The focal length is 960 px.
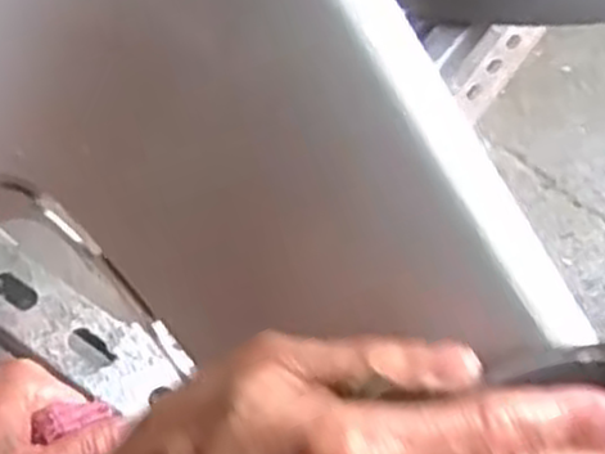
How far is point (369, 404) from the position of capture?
271 mm

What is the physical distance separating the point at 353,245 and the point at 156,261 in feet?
0.274

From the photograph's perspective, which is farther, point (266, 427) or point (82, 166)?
point (82, 166)

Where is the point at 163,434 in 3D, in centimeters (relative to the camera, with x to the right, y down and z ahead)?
(-4.1, 6.2, 28.3)

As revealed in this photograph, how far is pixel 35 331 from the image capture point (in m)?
0.498

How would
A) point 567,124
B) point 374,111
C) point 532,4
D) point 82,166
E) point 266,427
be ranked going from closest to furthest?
point 266,427 → point 374,111 → point 82,166 → point 532,4 → point 567,124

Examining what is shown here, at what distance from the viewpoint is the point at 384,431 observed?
268 mm

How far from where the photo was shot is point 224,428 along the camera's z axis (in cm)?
27.1

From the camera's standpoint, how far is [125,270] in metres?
0.381

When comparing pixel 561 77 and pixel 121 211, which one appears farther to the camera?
pixel 561 77

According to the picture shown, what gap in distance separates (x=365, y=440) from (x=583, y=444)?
0.071m

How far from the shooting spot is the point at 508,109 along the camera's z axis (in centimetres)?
154.5

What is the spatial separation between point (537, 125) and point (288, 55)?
49.66 inches

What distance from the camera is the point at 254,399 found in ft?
0.894

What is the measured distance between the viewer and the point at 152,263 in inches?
14.83

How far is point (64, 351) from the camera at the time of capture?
493 mm

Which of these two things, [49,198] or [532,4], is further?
[532,4]

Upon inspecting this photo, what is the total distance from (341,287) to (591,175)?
121.4 cm

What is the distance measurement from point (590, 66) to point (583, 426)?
4.609ft

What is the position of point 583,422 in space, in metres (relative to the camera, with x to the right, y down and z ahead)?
(0.084, 0.059, 0.287)

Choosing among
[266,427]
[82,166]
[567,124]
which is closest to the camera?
[266,427]

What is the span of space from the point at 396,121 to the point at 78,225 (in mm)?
138

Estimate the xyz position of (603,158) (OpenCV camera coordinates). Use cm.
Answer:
(46.6, -10.5, 149.4)
